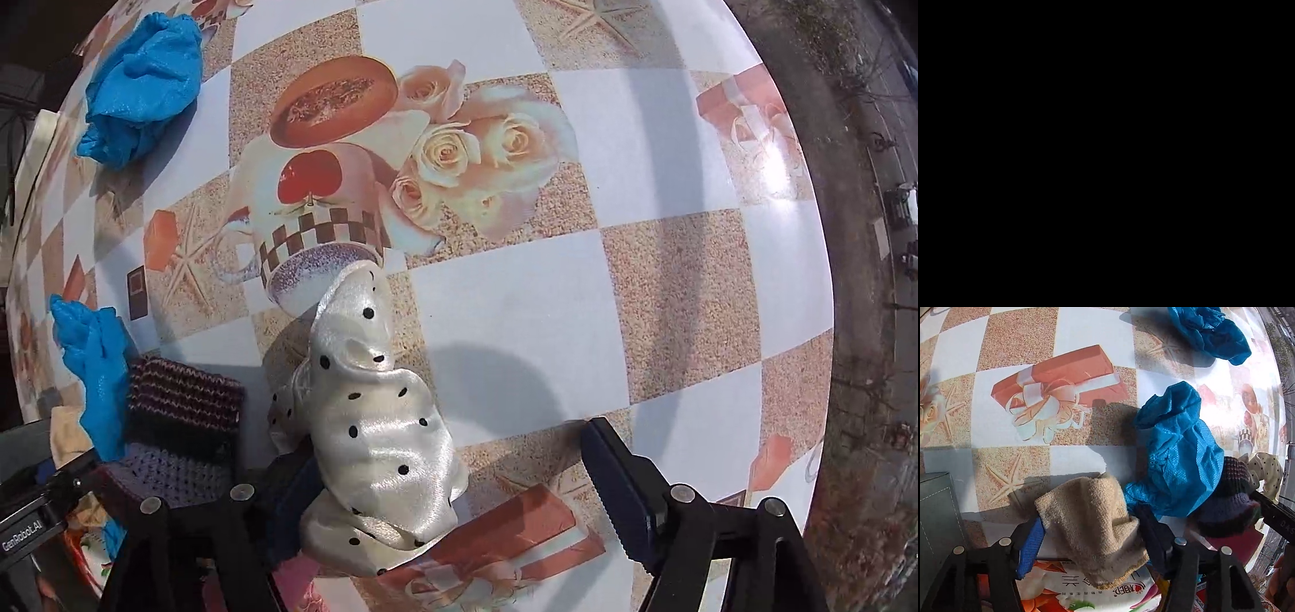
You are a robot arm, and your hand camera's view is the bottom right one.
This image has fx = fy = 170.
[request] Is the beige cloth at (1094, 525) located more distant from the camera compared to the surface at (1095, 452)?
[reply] No.
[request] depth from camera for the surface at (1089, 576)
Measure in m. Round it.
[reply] 0.09m.
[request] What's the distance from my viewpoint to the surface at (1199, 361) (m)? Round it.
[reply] 0.13m.
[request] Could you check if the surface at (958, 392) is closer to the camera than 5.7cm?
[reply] No.
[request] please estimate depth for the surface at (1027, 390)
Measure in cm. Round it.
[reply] 11cm.
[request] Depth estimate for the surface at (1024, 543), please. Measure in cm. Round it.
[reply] 7cm.
